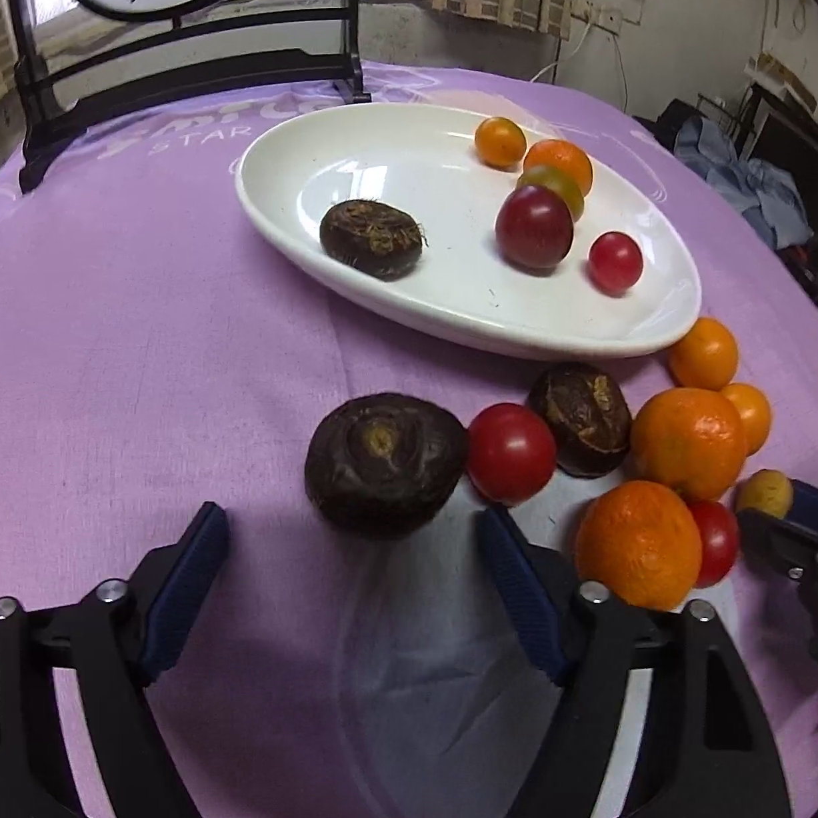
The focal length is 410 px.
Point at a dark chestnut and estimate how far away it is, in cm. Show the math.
Location: (385, 461)
Endpoints: (309, 444), (455, 484)
Span in pixels = sqrt((455 - 309)**2 + (484 - 444)**2) = 151 px
Physical span ~ 4.2 cm
Distance = focal length * physical span / span in pixels = 410 * 4.2 / 151 = 11.4 cm
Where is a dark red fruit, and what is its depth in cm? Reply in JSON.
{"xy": [533, 226], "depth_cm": 15.5}
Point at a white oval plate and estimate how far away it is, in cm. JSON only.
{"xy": [408, 157], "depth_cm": 24.0}
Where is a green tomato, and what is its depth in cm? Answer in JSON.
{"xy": [541, 175], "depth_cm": 17.8}
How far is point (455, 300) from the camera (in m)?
0.16
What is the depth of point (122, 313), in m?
0.16
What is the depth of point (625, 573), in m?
0.08
